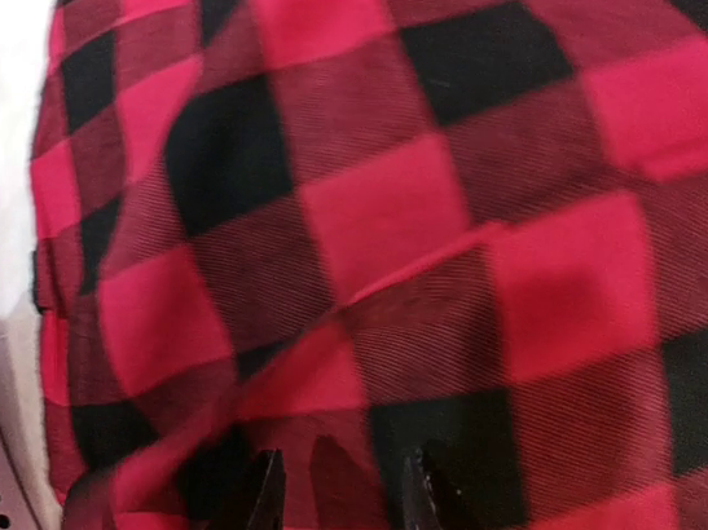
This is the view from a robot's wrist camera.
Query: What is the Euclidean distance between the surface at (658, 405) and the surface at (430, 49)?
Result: Approximately 11.5 centimetres.
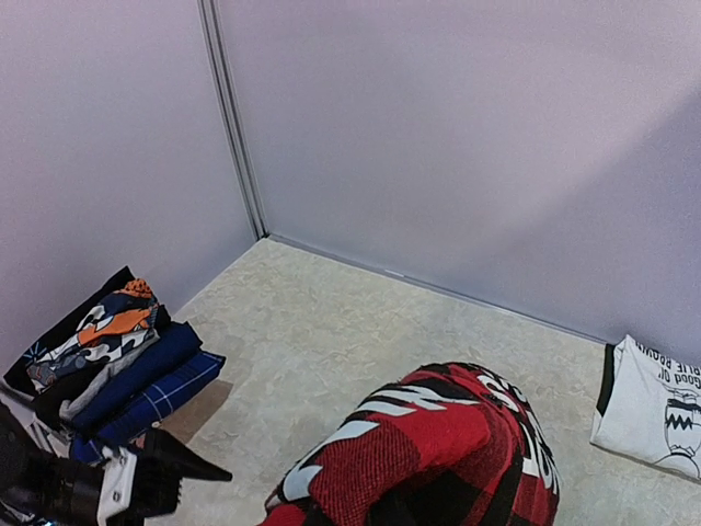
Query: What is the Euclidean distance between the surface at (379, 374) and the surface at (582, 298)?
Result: Approximately 38.1 centimetres.
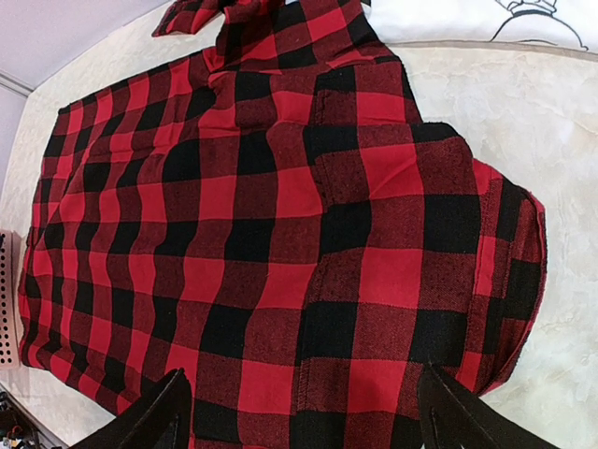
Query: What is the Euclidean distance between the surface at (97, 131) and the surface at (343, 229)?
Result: Approximately 37.6 centimetres.
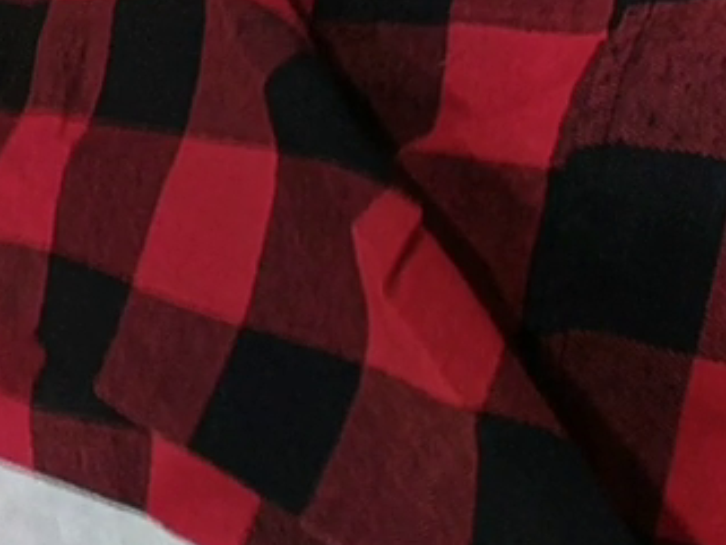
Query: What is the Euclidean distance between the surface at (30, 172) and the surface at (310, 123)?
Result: Approximately 10.3 centimetres.
